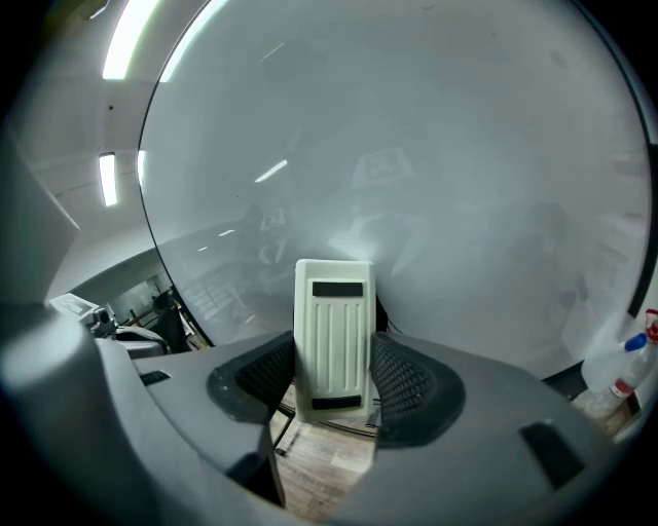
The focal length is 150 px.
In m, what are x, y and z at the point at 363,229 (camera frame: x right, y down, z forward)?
(0.024, -0.023, 0.114)

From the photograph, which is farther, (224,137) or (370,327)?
(224,137)

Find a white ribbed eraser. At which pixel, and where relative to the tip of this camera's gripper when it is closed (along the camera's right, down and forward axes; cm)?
(334,329), offset (0.9, -0.9, -1.3)

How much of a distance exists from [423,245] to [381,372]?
3.47 inches

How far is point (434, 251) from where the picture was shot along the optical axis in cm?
9.9

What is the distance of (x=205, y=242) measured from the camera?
0.217m

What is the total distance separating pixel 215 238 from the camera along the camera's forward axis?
0.198m

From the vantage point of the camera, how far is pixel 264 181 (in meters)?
0.129

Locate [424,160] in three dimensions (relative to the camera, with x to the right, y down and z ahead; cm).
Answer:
(5.9, -6.3, 8.0)

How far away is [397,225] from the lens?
4.06 inches

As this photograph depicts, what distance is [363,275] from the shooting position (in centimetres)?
9.9

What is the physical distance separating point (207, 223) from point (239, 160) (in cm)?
12.0

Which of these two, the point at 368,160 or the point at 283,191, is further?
the point at 283,191

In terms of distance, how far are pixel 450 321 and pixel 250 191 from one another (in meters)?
0.228

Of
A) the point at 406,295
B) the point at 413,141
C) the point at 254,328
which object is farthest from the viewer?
the point at 254,328

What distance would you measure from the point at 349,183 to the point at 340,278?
6.8 centimetres

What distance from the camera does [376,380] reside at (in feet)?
0.268

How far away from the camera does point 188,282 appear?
1.130 ft
